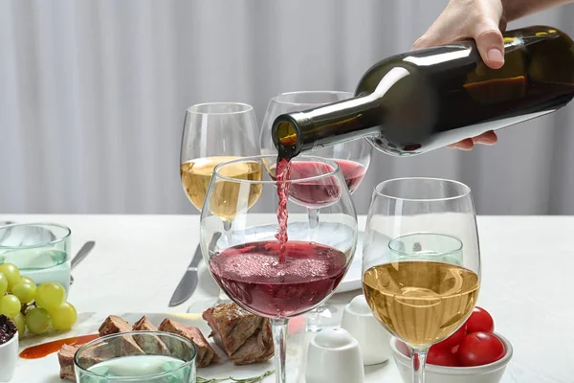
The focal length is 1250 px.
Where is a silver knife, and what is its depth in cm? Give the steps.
Position in the image: (190, 276)
Endpoints: (172, 306), (215, 233)
Span in the image = sqrt((215 - 172)^2 + (306 - 233)^2) = 85 px
Real span ≈ 8.2 cm
Distance from the camera = focal length * real span / span in the image = 1250 * 8.2 / 85 = 120.6 cm
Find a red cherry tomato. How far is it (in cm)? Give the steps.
Position in the image: (479, 349)
Endpoints: (456, 354), (503, 345)
Span in the image = sqrt((503 - 456)^2 + (354 - 345)^2) = 48 px
Real span ≈ 3.7 cm
Distance from the camera = focal length * real span / span in the image = 1250 * 3.7 / 48 = 96.4 cm
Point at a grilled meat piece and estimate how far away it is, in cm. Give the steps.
Position in the image: (240, 333)
Endpoints: (207, 309), (271, 356)
Span in the image = sqrt((271 - 207)^2 + (356 - 309)^2) = 79 px
Real span ≈ 6.7 cm
Distance from the camera = focal length * real span / span in the image = 1250 * 6.7 / 79 = 106.0 cm
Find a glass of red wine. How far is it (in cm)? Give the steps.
Position in the image: (337, 152)
Endpoints: (310, 91), (327, 325)
Span in the image = sqrt((327 - 310)^2 + (325 - 91)^2) = 235 px
Real span ≈ 21.1 cm
Distance from the camera = focal length * real span / span in the image = 1250 * 21.1 / 235 = 112.2 cm
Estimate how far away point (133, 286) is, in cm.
121.4
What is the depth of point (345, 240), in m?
0.903
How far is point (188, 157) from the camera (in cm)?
115.5
